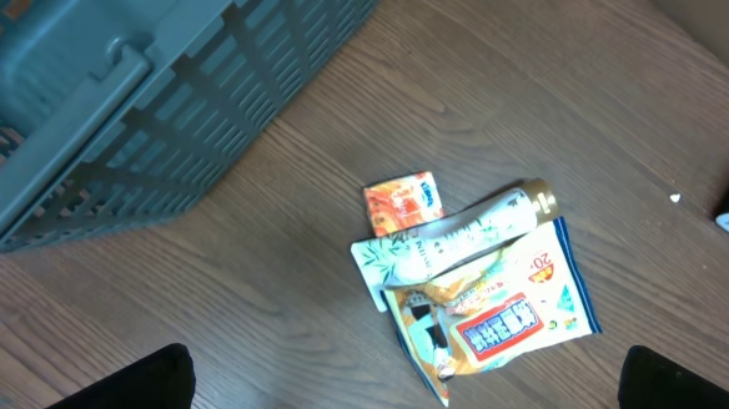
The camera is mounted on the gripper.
Q: How far am I from the basket near (147, 82), measured at the fingertips, in centimetres?
A: 18.6
Q: How far am I from the snack bag near (501, 307), measured at the fingertips, in centimetres?
A: 34.2
Q: How far am I from the packet near (403, 200), measured at the fingertips, in centimetres?
A: 32.7
